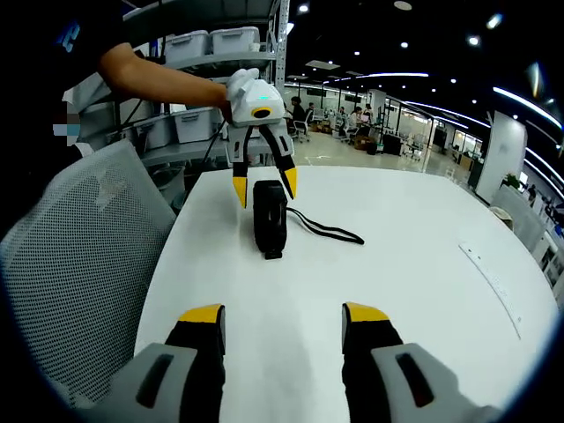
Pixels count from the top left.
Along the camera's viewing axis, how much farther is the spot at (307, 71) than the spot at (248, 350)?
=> Around 464.8 cm.
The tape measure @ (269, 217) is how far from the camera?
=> Around 24.6 cm.
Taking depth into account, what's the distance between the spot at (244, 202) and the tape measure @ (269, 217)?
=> Around 8.4 cm.
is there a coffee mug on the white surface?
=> no, there's no mug on it.
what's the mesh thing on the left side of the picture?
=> it looks like the grey mesh back of a chair.
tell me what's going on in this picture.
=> someone is holding a gripper with yellow-tipped fingers over a dark object with a strap on a white table. another pair of yellow and black gripper fingers shows at the bottom edge. behind them is a big open office with shelves of bins and people sitting in the distance.
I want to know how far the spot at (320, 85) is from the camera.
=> Around 512.1 cm.
